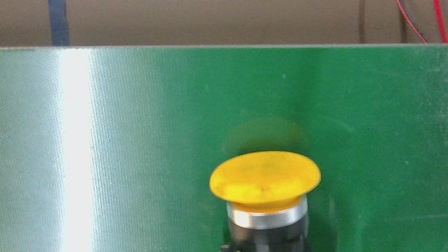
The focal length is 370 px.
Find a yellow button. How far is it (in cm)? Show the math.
Position in the image: (260, 181)
Opposite edges: (210, 181), (318, 181)
Size in the image = 318 - 210 = 108 px
Physical size ~ 3.8 cm
Depth = focal length * physical size / size in the image = 370 * 3.8 / 108 = 13.0 cm
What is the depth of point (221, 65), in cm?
14.1
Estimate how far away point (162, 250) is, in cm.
15.6
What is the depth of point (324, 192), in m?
0.150
